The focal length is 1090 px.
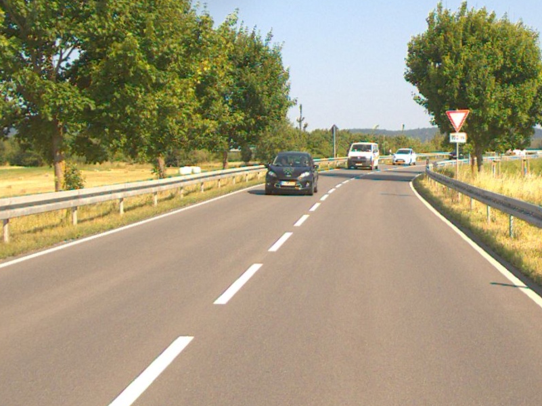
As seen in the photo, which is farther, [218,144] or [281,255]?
[218,144]

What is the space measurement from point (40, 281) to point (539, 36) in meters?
47.9

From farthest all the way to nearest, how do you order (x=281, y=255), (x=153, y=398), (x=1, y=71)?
(x=1, y=71)
(x=281, y=255)
(x=153, y=398)

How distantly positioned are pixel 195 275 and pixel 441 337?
5023 mm

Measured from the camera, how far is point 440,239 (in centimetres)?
1913

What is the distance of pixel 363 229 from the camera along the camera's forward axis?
21608 mm

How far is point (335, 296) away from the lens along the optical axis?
11.8m

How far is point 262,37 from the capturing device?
6035cm

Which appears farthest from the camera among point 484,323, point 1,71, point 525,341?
point 1,71

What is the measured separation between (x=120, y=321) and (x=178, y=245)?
7826mm

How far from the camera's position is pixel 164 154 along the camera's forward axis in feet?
147

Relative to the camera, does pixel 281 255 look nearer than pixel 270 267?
No

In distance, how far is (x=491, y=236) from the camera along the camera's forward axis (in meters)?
19.4

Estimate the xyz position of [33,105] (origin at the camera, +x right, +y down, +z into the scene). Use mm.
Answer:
(-7069, -2804, 33643)

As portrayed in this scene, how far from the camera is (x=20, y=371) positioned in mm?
7805

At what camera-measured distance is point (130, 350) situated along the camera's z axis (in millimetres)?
8522

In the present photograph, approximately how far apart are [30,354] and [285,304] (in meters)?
3.27

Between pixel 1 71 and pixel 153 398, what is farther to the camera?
pixel 1 71

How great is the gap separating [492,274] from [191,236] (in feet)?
22.9

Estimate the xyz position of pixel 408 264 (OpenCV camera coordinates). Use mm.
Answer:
(1867, 808, 14835)

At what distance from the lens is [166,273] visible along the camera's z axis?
1383 cm

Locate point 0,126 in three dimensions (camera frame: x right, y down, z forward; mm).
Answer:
(-7997, -2180, 33547)

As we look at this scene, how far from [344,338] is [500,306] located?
2543 mm
